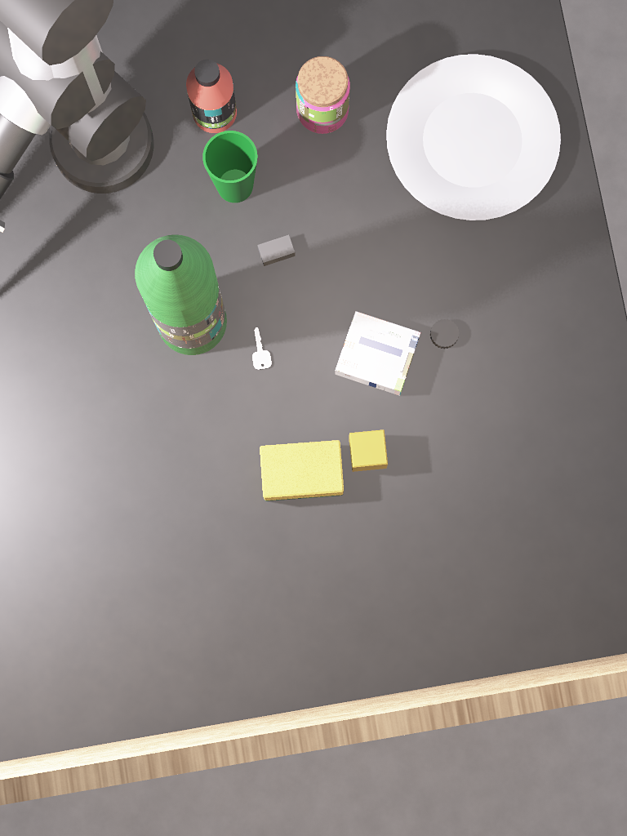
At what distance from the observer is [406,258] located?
1896 mm

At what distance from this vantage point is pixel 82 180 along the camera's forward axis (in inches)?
73.99

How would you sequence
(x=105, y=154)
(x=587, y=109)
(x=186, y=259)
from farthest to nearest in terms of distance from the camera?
1. (x=587, y=109)
2. (x=105, y=154)
3. (x=186, y=259)

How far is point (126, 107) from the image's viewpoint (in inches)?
68.17

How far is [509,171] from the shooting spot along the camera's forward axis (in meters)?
1.91

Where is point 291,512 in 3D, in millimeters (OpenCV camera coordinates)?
(-28, 117, 1843)

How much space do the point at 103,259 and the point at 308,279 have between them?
10.33 inches

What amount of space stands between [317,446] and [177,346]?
0.695 ft

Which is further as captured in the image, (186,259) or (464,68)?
(464,68)

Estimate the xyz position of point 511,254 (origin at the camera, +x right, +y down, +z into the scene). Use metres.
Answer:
(0.252, -0.208, 1.896)

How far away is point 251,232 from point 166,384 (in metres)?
0.23

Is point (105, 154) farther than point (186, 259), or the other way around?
point (105, 154)

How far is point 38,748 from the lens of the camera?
5.893 feet

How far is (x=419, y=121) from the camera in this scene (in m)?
1.92

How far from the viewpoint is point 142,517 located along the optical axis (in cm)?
184.2

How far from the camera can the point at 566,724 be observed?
266.2 centimetres

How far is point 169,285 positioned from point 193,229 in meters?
0.31

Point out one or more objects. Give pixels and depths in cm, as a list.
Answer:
- plate [473, 137]: 191.8 cm
- box [377, 353]: 184.7 cm
